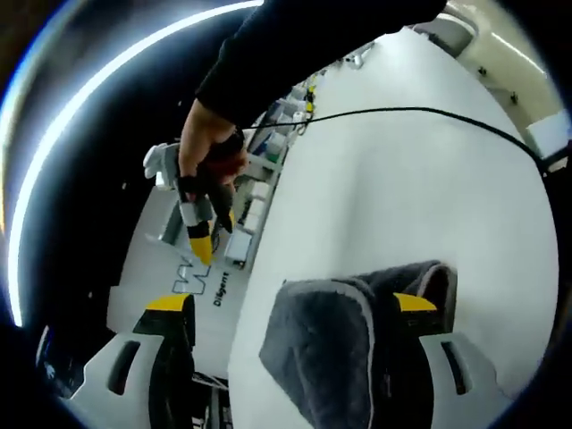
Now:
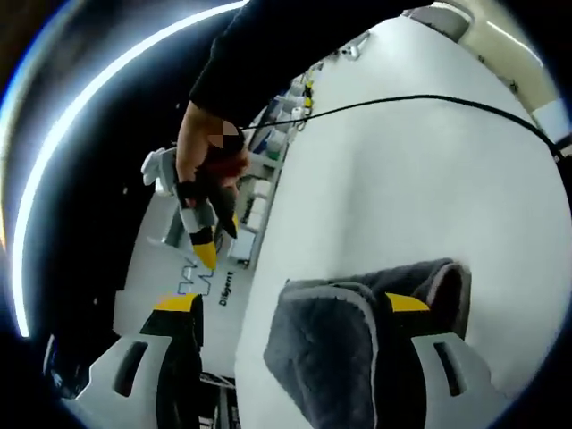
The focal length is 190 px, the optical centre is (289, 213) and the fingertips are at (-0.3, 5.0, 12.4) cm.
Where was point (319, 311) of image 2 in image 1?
[320, 305]
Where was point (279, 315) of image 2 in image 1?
[276, 315]
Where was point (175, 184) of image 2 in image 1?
[176, 178]
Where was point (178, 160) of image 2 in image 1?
[181, 155]
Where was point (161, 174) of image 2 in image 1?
[163, 168]
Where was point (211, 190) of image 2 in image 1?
[211, 187]
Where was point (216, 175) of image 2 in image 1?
[216, 173]
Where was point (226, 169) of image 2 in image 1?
[225, 167]
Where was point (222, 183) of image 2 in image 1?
[222, 181]
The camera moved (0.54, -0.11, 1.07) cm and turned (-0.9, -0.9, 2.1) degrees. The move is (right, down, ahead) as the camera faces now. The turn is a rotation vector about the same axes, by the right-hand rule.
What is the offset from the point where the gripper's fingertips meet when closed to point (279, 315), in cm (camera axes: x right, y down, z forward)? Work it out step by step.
Same point in image 1: (276, 315)
Lens distortion: small
With the camera's turn undone = (276, 315) rotated by (0.9, 0.9, -2.1) degrees = (283, 311)
Parallax in x = 283 - 279 = 4 px, too small to triangulate
Depth ≈ 31.5 cm
Right of the camera ≈ -1.8 cm
Down from the camera ≈ 18.7 cm
From the fingertips = (right, down, depth) - fingertips = (-1.8, 18.7, 31.5) - (-0.3, 5.0, 12.4) = (-1.5, 13.7, 19.1) cm
Between the fingers? no
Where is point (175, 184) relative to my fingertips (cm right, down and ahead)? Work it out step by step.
Same point in image 1: (176, 178)
Lens distortion: too large to triangulate
Depth ≈ 21.6 cm
Right of the camera ≈ -15.0 cm
Down from the camera ≈ -3.9 cm
From the fingertips = (right, down, depth) - fingertips = (-15.0, -3.9, 21.6) - (-0.3, 5.0, 12.4) = (-14.7, -8.9, 9.2) cm
Between the fingers? no
